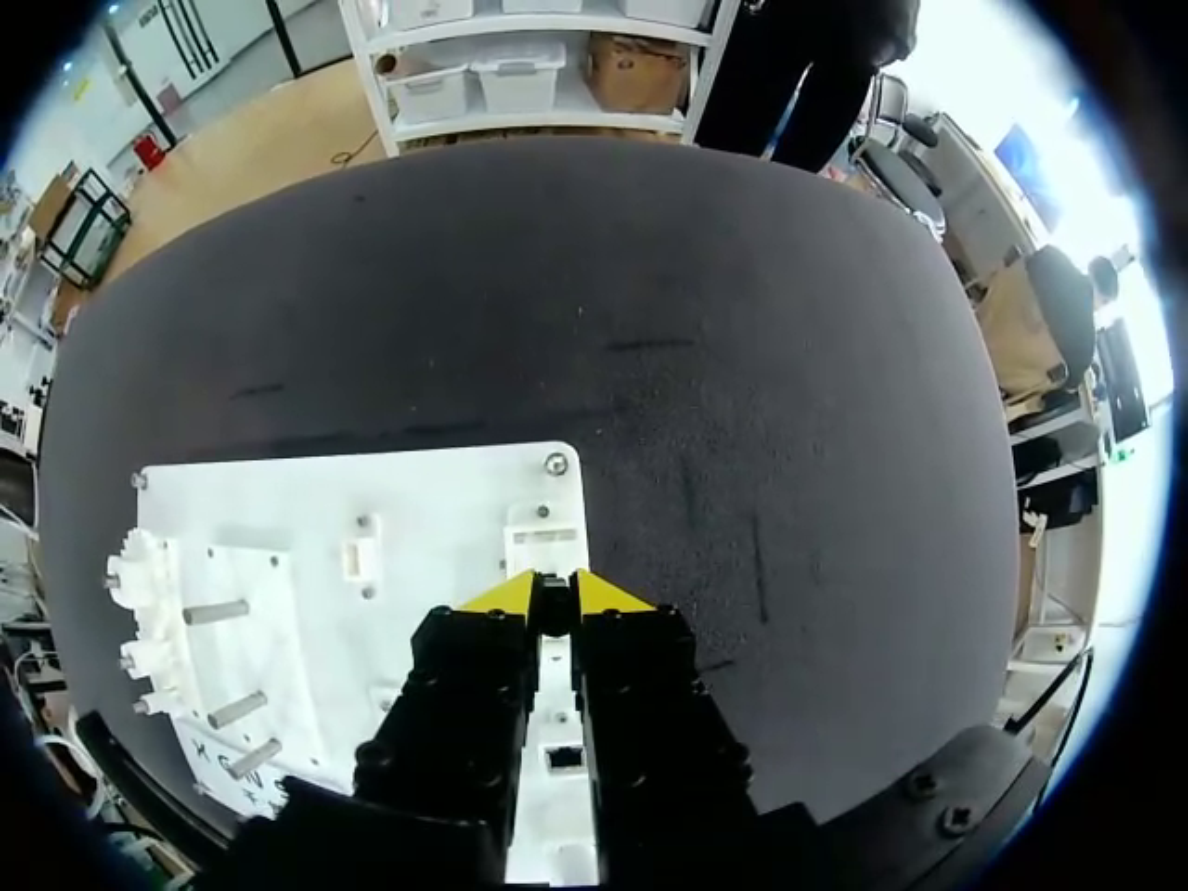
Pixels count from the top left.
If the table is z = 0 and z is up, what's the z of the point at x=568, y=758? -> Around 2.6 cm.
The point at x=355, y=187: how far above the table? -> Around 0.0 cm.
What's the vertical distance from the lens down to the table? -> Around 16.8 cm.
